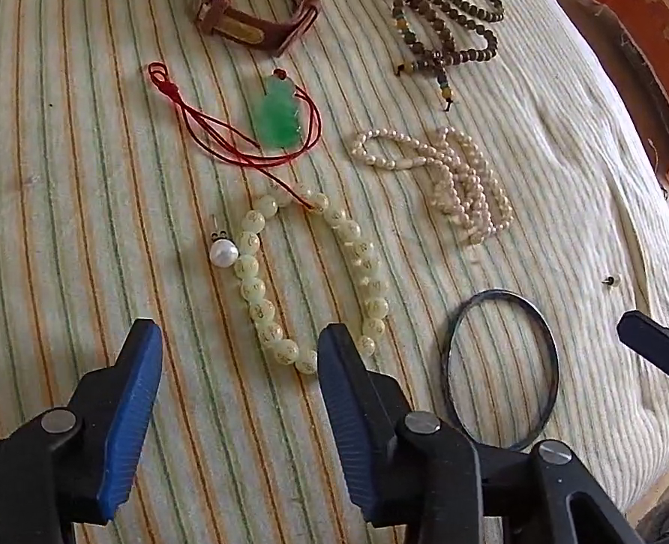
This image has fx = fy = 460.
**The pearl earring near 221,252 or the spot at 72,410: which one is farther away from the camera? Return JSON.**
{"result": "pearl earring near 221,252"}

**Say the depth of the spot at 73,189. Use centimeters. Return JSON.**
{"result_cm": 12.6}

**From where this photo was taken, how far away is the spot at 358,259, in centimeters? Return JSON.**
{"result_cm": 16.5}

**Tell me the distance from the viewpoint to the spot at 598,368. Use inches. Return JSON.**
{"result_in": 8.5}

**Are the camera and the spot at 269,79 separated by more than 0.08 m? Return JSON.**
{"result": true}

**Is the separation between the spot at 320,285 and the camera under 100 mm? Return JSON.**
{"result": false}

